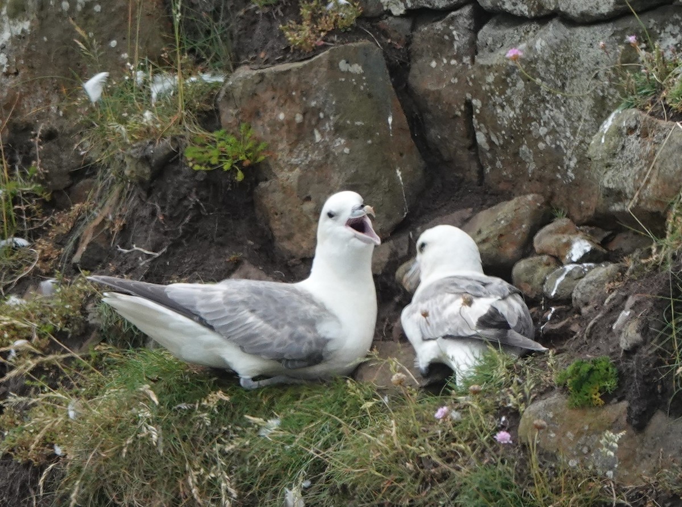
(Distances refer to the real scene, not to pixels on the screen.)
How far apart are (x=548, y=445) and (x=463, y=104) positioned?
7.68ft

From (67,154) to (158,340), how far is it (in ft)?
6.82

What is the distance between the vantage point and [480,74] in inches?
199

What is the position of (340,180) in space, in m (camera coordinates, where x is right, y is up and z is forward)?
(0.00, 0.39, 5.26)

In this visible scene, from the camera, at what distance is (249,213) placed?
5.54 metres

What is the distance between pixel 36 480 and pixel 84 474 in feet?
1.65

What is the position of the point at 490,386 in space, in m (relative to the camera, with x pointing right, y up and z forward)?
(0.58, -0.52, 3.80)

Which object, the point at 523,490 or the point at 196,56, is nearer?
the point at 523,490

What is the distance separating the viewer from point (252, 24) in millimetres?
5789

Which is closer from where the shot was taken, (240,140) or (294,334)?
(294,334)

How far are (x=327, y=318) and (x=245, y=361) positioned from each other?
0.43 m

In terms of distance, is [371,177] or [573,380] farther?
[371,177]

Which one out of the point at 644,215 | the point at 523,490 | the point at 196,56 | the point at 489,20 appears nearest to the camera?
the point at 523,490

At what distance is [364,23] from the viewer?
18.2 feet

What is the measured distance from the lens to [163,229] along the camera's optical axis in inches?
216

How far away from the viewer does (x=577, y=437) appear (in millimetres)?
3377

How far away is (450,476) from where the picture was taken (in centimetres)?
354

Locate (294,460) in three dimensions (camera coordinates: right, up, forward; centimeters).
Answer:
(-19, -86, 405)

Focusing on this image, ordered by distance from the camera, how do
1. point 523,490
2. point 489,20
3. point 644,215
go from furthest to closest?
point 489,20, point 644,215, point 523,490

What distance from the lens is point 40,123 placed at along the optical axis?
616cm

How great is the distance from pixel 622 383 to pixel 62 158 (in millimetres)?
4026

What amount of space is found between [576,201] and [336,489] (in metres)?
1.92

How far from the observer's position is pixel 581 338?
3.96 m
